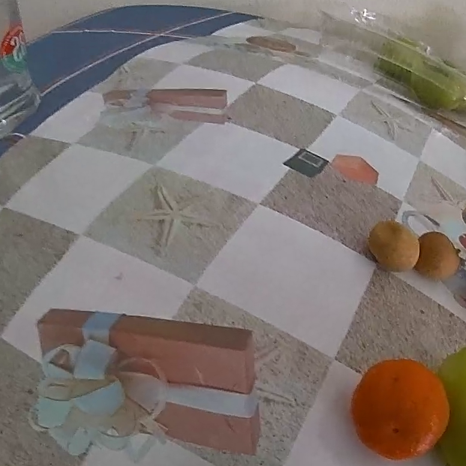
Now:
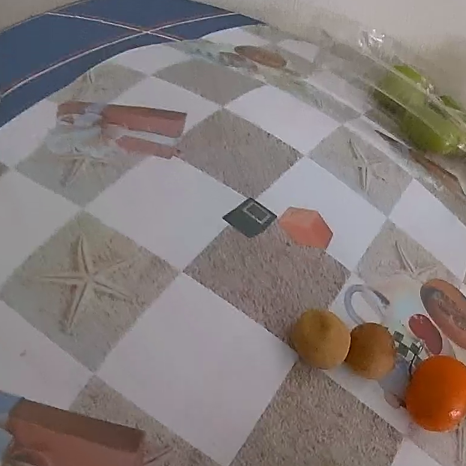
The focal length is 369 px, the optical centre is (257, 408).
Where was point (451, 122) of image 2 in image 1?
[453, 77]
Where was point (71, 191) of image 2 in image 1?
[137, 153]
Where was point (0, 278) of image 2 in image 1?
[84, 222]
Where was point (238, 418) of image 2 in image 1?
[336, 315]
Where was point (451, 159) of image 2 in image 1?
[459, 113]
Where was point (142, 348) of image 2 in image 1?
[237, 262]
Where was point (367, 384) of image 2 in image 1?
[438, 287]
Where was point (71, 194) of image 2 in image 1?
[139, 155]
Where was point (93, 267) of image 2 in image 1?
[176, 205]
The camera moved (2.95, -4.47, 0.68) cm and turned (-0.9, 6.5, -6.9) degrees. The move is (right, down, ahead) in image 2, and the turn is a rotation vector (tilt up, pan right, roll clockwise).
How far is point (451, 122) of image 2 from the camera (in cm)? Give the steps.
In image 1: (453, 77)
Lens distortion: too large to triangulate
Depth by eye ≈ 19.9 cm
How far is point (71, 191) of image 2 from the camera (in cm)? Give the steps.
In image 1: (137, 153)
Lens distortion: too large to triangulate
Depth by eye ≈ 15.3 cm
